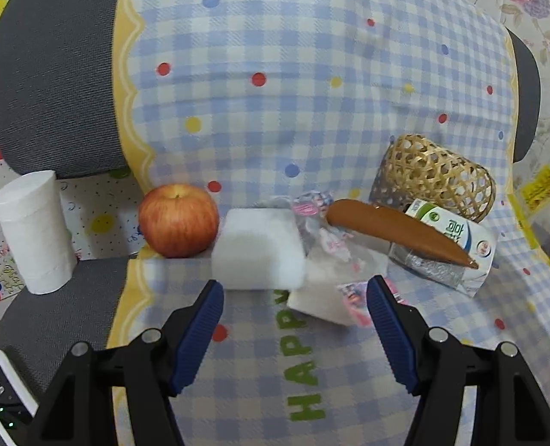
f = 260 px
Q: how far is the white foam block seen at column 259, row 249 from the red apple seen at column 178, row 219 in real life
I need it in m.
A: 0.080 m
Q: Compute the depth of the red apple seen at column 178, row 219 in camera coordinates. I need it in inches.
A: 8.9 in
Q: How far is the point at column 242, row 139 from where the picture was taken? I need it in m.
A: 0.238 m
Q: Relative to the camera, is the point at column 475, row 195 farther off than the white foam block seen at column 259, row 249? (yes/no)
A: Yes
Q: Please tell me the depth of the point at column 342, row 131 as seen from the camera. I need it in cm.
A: 25.1 cm
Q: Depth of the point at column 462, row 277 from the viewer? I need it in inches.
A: 7.9 in
